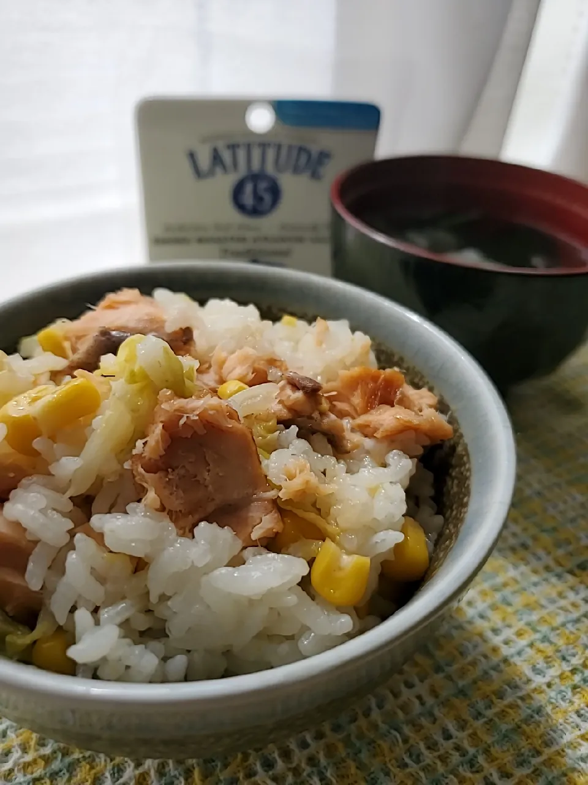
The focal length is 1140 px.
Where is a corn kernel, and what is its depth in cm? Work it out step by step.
Pixel: (408, 554)
Opposite edges: (400, 580), (418, 524)
Apparent span = sqrt((418 - 400)**2 + (580 - 524)**2) = 59 px
Real span ~ 1.2 cm
Depth = focal length * real span / apparent span = 1140 * 1.2 / 59 = 23.2 cm
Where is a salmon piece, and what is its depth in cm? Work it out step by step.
Pixel: (206, 467)
Opposite edges: (155, 411), (265, 535)
Apparent span = sqrt((265 - 155)**2 + (535 - 411)**2) = 166 px
Real span ~ 3.3 cm
Depth = focal length * real span / apparent span = 1140 * 3.3 / 166 = 22.7 cm
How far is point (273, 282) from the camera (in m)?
0.285
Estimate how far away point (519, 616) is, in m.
0.262
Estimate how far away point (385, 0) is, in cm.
34.4
